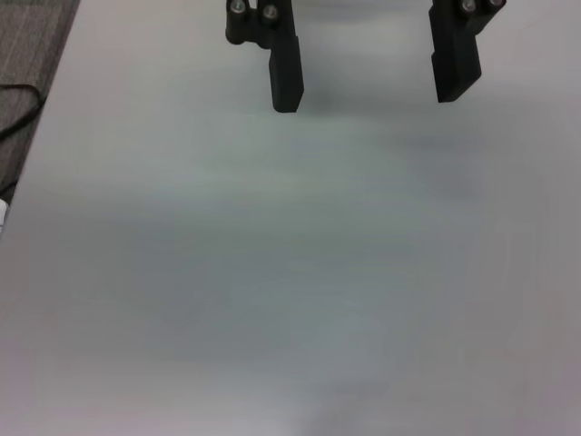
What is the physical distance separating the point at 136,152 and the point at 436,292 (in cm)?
14.9

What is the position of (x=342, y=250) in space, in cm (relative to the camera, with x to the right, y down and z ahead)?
(2.0, 1.3, 23.6)

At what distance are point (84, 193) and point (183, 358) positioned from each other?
9.0 centimetres

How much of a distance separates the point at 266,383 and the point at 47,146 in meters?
0.15

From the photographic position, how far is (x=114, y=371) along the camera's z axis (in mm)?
212

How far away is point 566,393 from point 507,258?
0.06m

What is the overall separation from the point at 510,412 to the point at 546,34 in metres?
0.20

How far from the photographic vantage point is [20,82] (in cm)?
121.5

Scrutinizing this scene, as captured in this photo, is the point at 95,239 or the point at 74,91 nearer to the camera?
the point at 95,239

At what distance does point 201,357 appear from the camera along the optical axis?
0.706 feet

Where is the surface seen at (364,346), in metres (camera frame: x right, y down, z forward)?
(0.027, 0.050, 0.217)

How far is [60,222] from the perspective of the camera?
0.24 meters

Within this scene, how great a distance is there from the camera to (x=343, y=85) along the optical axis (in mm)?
278

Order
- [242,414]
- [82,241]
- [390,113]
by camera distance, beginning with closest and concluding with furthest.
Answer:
[242,414] → [82,241] → [390,113]

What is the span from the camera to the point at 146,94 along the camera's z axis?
0.27m

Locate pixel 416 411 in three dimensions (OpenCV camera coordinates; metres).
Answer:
(0.045, 0.071, 0.207)

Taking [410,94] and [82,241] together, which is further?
[410,94]

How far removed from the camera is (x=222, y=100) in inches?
10.74

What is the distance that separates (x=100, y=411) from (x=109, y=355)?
0.068 feet

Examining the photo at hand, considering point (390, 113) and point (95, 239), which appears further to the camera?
point (390, 113)

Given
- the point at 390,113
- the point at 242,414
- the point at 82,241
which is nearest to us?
the point at 242,414

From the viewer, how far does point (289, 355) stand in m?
0.22

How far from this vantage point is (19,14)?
1307 mm
